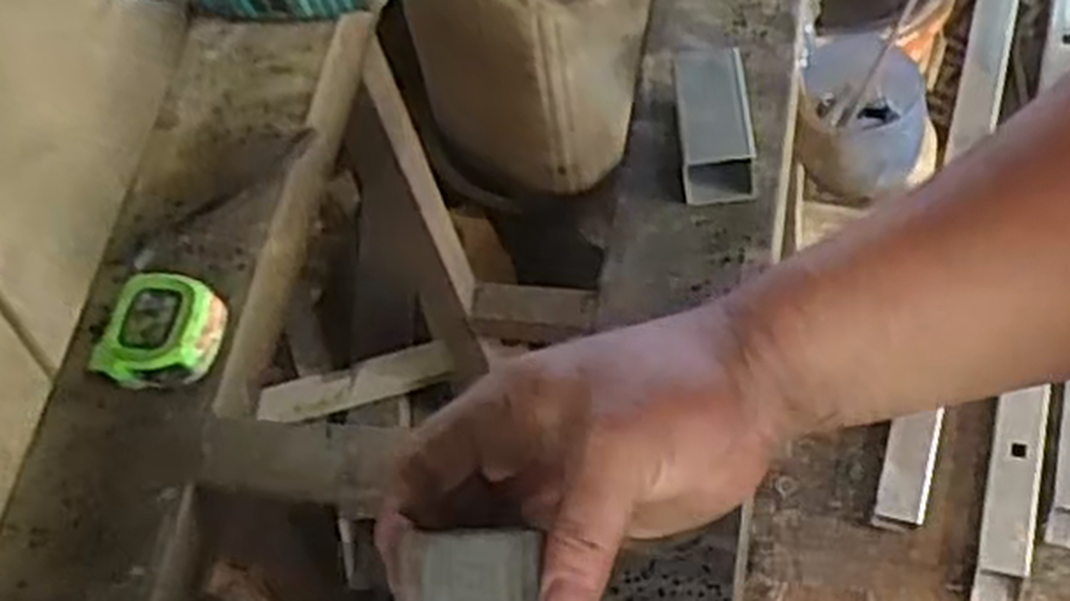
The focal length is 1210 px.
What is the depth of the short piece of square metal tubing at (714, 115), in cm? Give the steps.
Opposite edges: (704, 43), (719, 204)
Physical size ≈ 9.4 cm
Apparent size = √((719 - 704)² + (204 - 43)²) = 162 px
Distance from the camera = focal length × physical size / apparent size = 1210 × 9.4 / 162 = 70.2 cm
